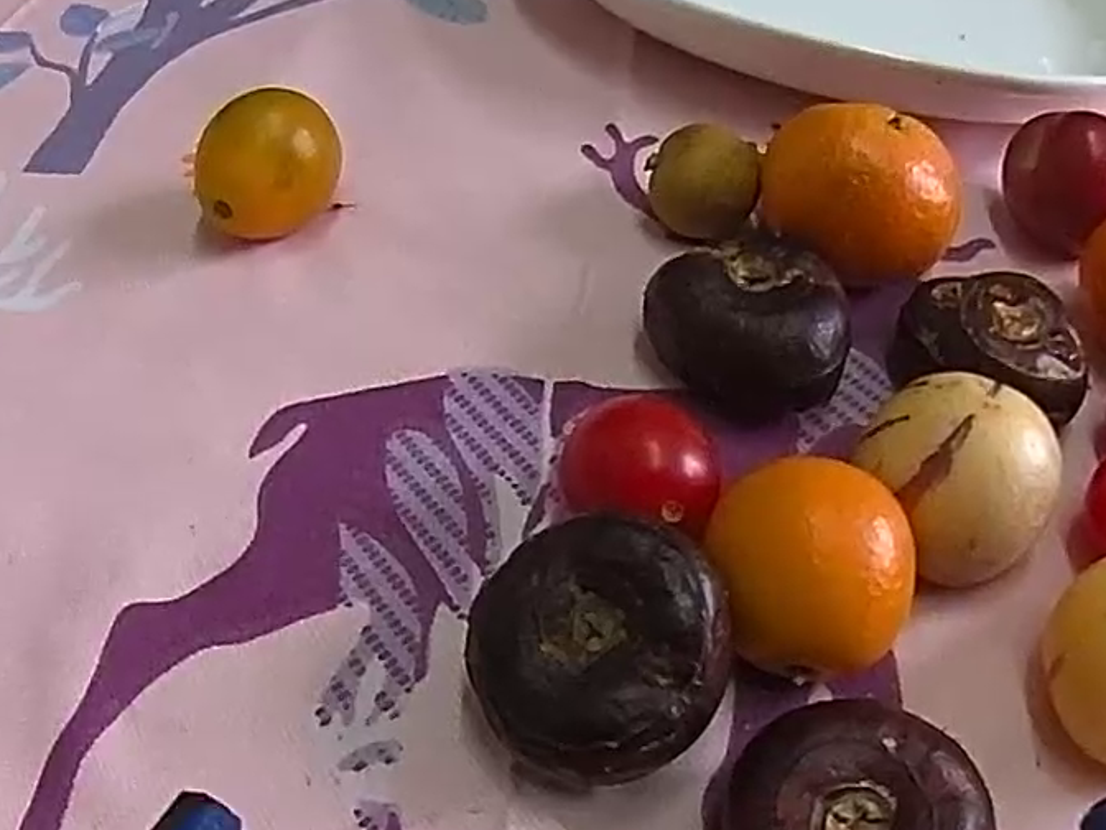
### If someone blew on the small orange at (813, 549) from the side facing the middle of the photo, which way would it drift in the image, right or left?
Right.

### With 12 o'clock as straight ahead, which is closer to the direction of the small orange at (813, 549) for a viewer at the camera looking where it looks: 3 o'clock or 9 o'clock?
3 o'clock.

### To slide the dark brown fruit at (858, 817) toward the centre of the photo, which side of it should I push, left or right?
Right.

